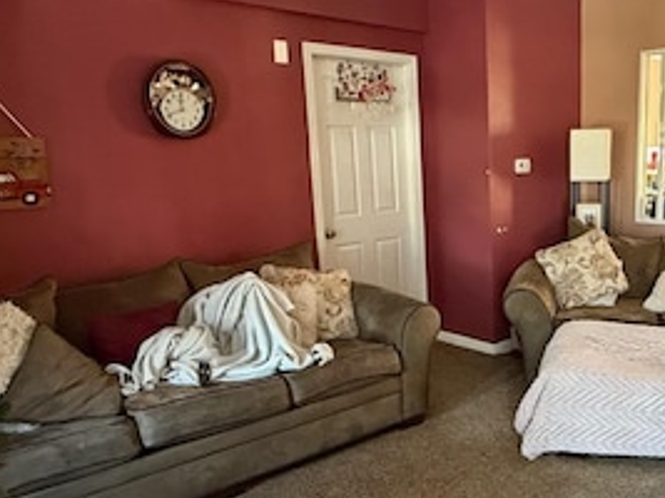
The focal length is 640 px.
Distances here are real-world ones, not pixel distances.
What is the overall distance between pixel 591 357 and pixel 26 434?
2.20 meters

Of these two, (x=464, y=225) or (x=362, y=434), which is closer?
(x=362, y=434)

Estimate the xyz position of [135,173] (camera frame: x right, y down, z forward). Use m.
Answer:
(-0.91, -0.37, 3.65)

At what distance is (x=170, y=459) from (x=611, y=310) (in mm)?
2397

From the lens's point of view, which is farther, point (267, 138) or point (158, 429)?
point (267, 138)

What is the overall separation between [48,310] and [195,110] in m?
1.28

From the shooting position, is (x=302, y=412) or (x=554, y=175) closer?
(x=302, y=412)

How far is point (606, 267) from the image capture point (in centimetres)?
366

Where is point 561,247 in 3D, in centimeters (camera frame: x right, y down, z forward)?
(146, -1, 378)

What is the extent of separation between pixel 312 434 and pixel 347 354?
390 mm

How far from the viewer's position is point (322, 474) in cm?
286

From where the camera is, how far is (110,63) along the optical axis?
3.56 meters

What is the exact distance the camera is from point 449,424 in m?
3.19

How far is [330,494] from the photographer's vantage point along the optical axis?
2686 mm

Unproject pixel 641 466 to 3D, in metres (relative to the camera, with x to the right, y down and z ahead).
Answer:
(1.35, 0.96, 2.49)

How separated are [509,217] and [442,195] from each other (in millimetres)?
507

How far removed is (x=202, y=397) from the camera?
273cm

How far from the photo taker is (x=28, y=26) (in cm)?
339

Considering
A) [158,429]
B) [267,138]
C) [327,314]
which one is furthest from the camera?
[267,138]

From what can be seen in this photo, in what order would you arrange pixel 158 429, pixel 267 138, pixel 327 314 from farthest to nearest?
1. pixel 267 138
2. pixel 327 314
3. pixel 158 429

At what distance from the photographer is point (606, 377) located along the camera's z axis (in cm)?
253

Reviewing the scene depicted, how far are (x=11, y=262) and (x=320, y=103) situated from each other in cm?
185

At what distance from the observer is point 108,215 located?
3.60 metres
